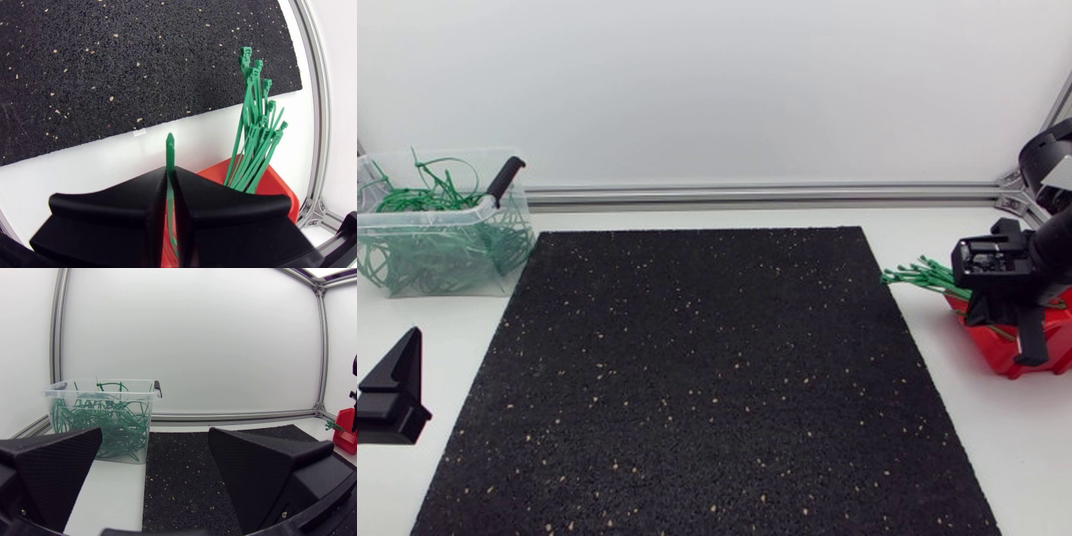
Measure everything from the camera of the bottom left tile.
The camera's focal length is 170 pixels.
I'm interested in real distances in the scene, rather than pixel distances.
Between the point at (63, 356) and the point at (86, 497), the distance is 54.4 cm.
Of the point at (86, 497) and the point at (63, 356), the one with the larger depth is the point at (63, 356).
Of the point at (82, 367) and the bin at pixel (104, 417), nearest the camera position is the bin at pixel (104, 417).
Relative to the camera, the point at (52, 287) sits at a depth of 39.0 cm.
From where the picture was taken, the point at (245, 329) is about 61.0 cm away.
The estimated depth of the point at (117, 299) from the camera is 50.9 cm.
